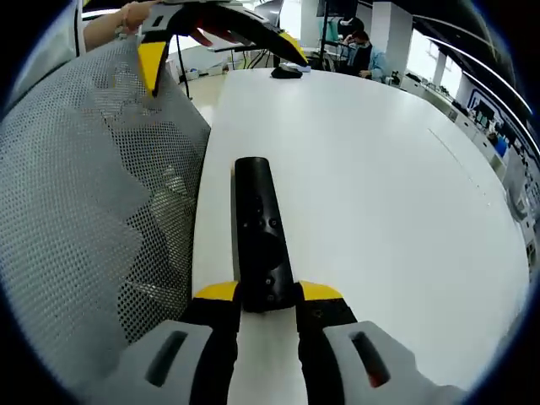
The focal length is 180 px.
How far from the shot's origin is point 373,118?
0.309m

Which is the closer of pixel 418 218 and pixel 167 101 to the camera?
pixel 418 218

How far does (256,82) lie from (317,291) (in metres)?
0.534

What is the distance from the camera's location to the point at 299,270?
134 mm

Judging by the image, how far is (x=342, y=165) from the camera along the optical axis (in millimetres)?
210

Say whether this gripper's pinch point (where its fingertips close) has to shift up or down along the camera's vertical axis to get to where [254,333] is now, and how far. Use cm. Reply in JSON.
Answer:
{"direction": "down", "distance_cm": 4.2}

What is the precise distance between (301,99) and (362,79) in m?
0.546

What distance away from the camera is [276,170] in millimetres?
203

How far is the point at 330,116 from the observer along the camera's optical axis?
297 millimetres

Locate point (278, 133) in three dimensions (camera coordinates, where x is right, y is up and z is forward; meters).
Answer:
(0.015, 0.101, 0.251)

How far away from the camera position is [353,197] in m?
0.179

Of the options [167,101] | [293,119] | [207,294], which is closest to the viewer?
[207,294]

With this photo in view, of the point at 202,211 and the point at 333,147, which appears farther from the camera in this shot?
the point at 333,147

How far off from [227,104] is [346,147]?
25.6 cm

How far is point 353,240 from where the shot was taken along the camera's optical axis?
14.8cm

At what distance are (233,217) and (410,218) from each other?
0.657 ft

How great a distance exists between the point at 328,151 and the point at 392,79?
7.903 ft

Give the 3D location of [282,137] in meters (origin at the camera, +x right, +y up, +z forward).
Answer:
(0.019, 0.092, 0.245)

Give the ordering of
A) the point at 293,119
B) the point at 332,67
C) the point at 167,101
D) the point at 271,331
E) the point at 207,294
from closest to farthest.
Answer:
the point at 207,294, the point at 271,331, the point at 167,101, the point at 293,119, the point at 332,67

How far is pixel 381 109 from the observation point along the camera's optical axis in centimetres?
35.8

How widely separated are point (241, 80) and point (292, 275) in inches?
21.70

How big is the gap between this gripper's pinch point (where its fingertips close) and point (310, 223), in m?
0.056

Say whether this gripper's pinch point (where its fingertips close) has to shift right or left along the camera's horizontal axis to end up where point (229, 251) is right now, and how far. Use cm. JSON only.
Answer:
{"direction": "left", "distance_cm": 4.5}

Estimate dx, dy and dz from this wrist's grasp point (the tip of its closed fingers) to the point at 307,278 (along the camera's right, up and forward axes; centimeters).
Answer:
(1.9, -0.6, 0.2)

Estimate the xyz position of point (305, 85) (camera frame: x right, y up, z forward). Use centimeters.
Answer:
(10.2, 32.9, 41.8)

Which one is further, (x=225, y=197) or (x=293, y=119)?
(x=293, y=119)

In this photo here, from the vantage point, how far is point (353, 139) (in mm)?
248
